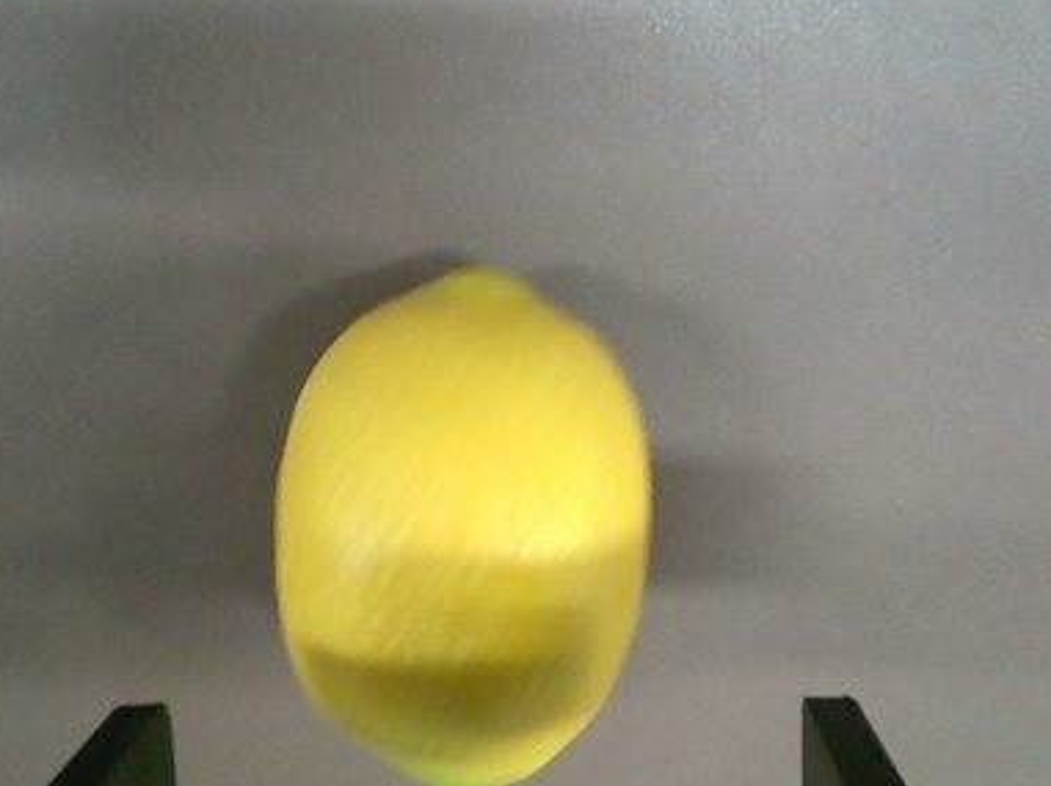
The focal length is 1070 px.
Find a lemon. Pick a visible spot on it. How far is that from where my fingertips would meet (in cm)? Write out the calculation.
Where the fingertips would meet: pixel (491, 715), depth ≈ 16.4 cm
Lemon: pixel (464, 481), depth ≈ 15.6 cm
Ahead = object depth − fingertip depth = 15.6 − 16.4 = -0.8 cm
Right of the fingertips ≈ -0.3 cm
Down from the fingertips ≈ -3.7 cm
Distance = √(ahead² + right² + down²) = √((-0.8)² + (-0.3)² + (-3.7)²) = 3.8 cm
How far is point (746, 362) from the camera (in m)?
0.200
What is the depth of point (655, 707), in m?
0.221
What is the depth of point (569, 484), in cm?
16.2
